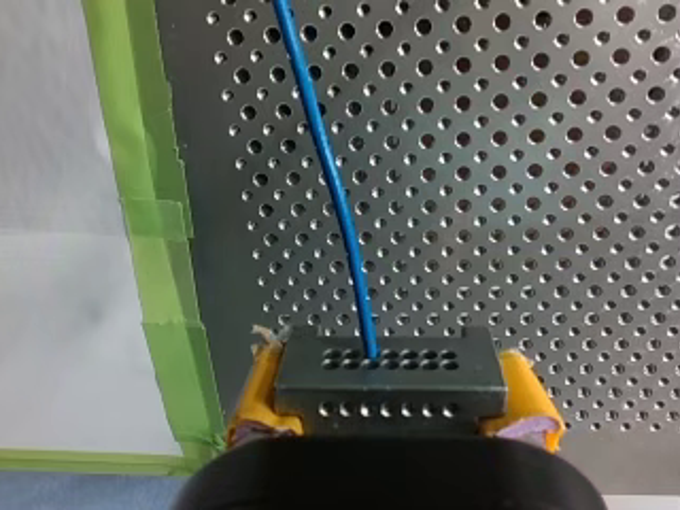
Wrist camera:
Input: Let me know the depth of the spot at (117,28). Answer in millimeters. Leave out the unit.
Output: 350
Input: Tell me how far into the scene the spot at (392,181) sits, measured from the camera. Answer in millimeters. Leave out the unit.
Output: 365
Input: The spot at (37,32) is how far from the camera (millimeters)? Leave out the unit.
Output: 359
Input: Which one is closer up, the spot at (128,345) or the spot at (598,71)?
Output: spot at (598,71)
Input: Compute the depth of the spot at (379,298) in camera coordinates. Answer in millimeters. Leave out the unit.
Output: 402
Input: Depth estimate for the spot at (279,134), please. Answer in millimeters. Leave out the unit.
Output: 363
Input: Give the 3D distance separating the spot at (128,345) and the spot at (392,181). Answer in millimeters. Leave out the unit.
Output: 221
